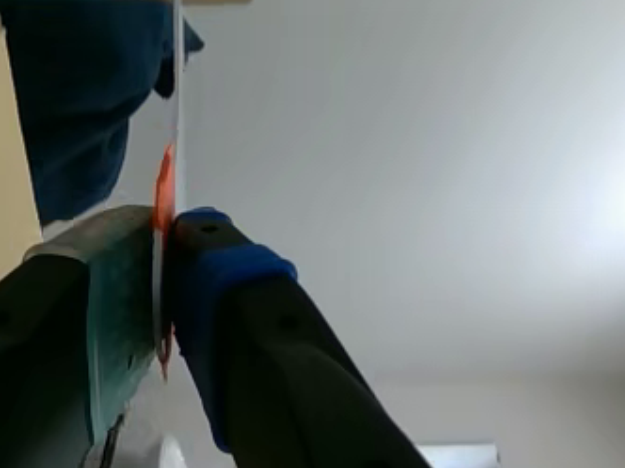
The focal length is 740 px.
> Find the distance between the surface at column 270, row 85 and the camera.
Roughly 135.5 cm.
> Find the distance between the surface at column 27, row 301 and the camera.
Roughly 8.7 cm.
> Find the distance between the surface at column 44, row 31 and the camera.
Roughly 52.9 cm.
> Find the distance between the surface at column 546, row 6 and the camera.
Roughly 123.6 cm.
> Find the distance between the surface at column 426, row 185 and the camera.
Roughly 165.3 cm.
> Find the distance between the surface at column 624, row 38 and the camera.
Roughly 130.7 cm.
